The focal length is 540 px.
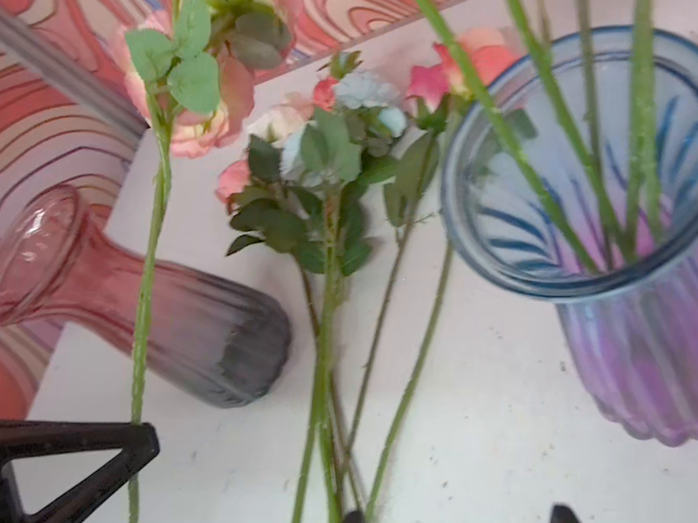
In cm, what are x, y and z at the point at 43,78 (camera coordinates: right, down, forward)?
(-44.4, -26.3, 89.3)

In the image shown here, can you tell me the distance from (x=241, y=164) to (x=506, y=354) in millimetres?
383

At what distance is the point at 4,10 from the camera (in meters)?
0.837

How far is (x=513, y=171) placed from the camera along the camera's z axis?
20.2 cm

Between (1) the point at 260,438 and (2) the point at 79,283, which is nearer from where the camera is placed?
(2) the point at 79,283

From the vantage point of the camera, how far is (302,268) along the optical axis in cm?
55.5

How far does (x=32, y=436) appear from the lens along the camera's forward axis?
0.280 metres

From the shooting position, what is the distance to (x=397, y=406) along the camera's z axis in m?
0.429

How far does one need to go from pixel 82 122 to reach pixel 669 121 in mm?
938

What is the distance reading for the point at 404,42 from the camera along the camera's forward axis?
2.078 ft

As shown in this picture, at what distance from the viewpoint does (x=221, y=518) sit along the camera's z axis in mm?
494

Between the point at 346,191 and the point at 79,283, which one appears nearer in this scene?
the point at 79,283

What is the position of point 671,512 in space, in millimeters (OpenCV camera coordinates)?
(184, 134, 285)

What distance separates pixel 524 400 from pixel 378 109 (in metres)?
0.290

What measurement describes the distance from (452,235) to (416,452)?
10.27 inches

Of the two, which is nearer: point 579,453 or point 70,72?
point 579,453

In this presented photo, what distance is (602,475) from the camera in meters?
0.316

